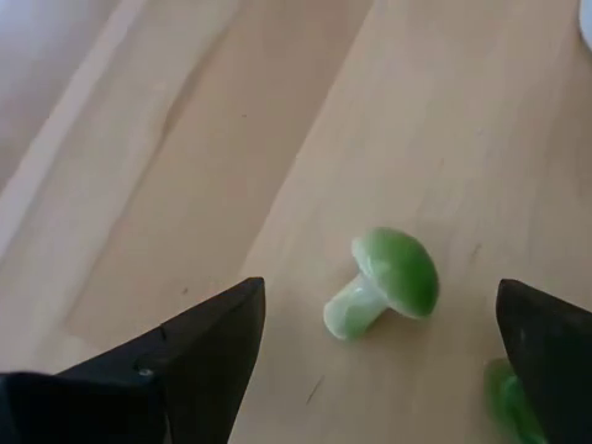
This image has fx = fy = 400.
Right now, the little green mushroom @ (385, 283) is 0.4 centimetres from the gripper tips.
